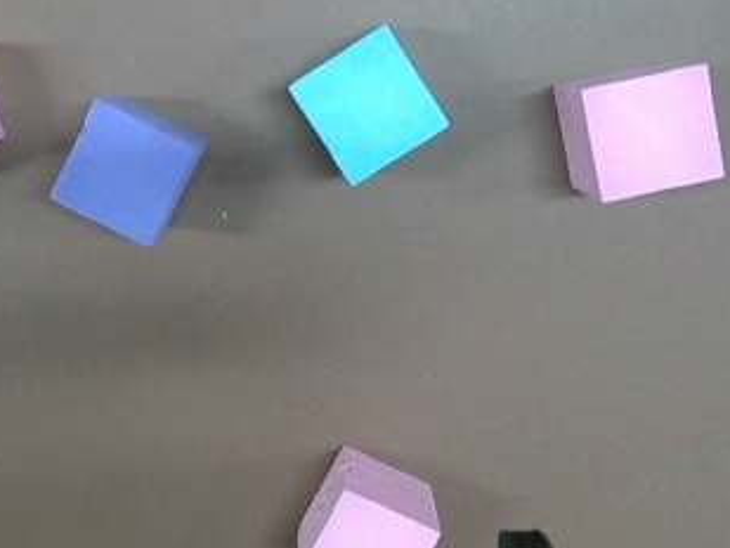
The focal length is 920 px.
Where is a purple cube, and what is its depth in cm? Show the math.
Position in the image: (126, 173)
Edges: (99, 225), (154, 115)
Apparent span = sqrt((154 - 99)^2 + (225 - 115)^2) = 123 px
Real span ≈ 6.4 cm
Depth = focal length * real span / apparent span = 920 * 6.4 / 123 = 47.9 cm
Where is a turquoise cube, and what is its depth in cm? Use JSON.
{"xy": [369, 102], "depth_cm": 45.9}
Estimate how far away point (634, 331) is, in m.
0.532
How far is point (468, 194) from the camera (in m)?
0.523
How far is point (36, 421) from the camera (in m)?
0.561
